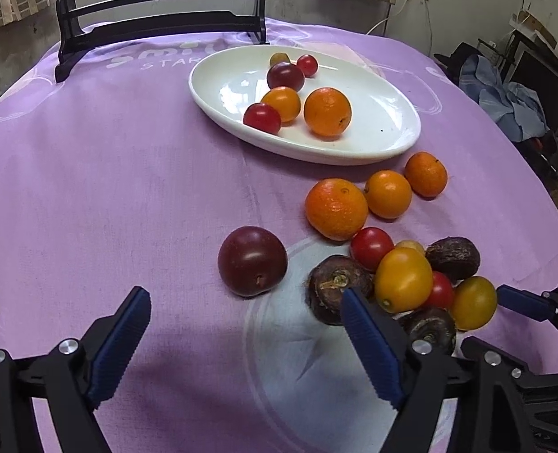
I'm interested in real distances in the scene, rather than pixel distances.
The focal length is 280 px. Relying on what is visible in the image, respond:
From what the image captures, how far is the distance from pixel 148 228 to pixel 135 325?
0.097m

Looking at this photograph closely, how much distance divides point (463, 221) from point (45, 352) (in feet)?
1.162

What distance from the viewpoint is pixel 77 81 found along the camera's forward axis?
28.1 centimetres

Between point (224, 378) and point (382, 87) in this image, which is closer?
point (224, 378)

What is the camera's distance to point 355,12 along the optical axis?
86.6cm

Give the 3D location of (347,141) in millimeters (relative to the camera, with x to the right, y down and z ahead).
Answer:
(68, -81, 255)

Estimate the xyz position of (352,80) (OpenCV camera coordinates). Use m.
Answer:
(0.107, -0.199, 0.337)

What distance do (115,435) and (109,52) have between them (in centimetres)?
54.0

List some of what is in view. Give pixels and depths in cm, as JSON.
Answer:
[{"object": "deep maroon plum", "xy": [252, 259], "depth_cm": 14.2}]

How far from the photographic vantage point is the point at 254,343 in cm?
14.5

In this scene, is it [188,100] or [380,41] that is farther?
[380,41]

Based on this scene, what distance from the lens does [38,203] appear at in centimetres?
16.5

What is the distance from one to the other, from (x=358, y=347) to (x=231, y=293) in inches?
3.45

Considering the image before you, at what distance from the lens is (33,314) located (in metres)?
0.121

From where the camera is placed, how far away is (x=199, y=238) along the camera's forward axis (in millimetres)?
178

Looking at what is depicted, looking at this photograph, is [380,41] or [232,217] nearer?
[232,217]

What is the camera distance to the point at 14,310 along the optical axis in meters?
0.117

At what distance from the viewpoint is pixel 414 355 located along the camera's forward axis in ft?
0.235
